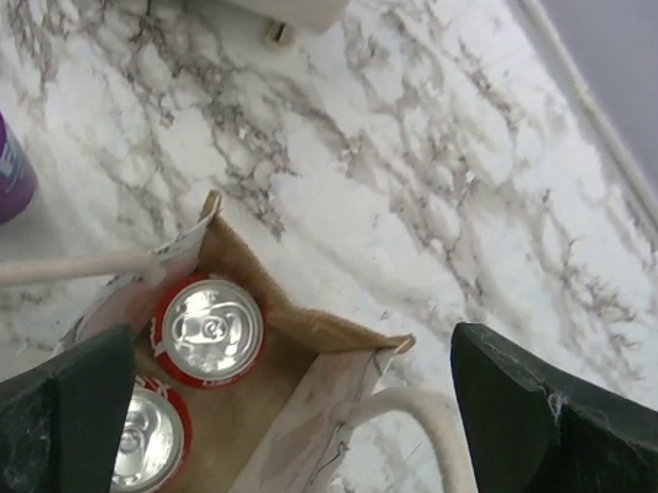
Input: In terms of distance to the camera, which is greater: the surface at <222, 268> or the surface at <490, 10>?
Output: the surface at <490, 10>
Input: Taking depth into account, what's the distance between the surface at <158, 279> and the surface at <55, 451> in m? A rough figure will do.
Output: 0.19 m
Input: Depth of the surface at <55, 451> from the viewer in m? A rough figure will do.
Output: 0.10 m
